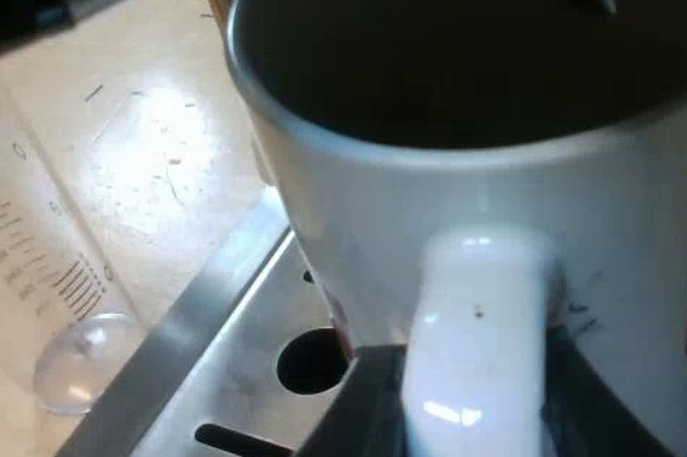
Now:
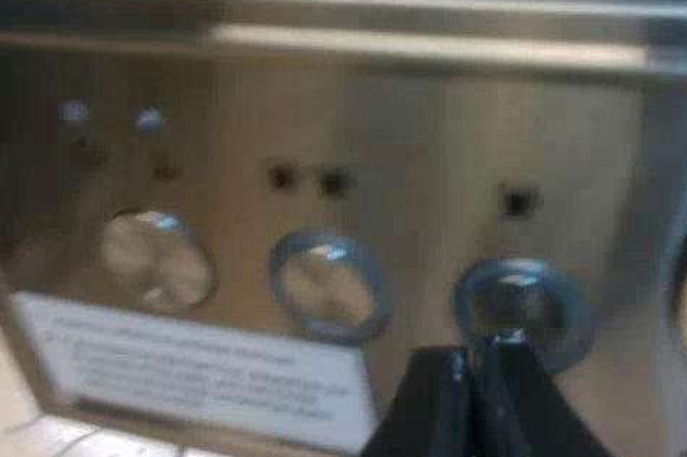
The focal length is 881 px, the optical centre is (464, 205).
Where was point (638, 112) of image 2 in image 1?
out of view
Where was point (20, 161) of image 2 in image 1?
out of view
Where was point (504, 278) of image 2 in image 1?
out of view
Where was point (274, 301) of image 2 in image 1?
out of view
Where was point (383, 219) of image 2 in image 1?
out of view
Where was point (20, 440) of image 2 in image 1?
out of view
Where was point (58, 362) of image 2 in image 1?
out of view
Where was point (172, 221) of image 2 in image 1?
out of view
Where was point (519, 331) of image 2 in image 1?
out of view
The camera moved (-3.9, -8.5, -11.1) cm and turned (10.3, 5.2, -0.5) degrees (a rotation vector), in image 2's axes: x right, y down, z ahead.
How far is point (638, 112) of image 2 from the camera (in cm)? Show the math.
In image 1: out of view, so can't triangulate
Estimated depth: about 10.2 cm
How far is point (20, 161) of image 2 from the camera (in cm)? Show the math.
In image 1: out of view, so can't triangulate
Estimated depth: about 14.1 cm
